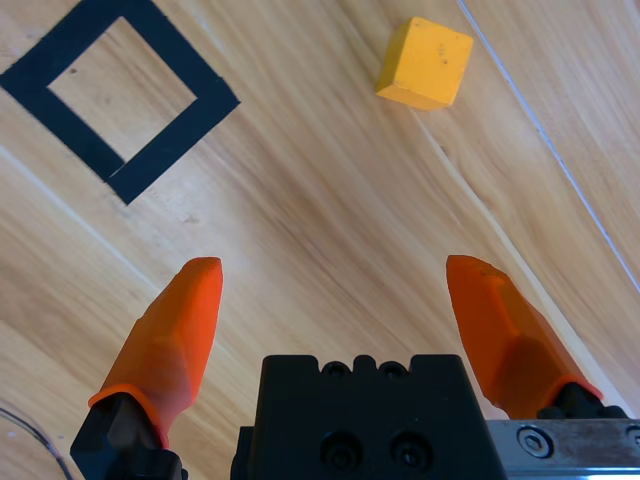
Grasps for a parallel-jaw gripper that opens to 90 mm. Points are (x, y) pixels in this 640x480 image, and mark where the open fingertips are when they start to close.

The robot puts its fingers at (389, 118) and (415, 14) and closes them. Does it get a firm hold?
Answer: Yes

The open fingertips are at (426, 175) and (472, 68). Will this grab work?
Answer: No

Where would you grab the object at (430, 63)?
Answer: [[382, 10], [449, 124]]

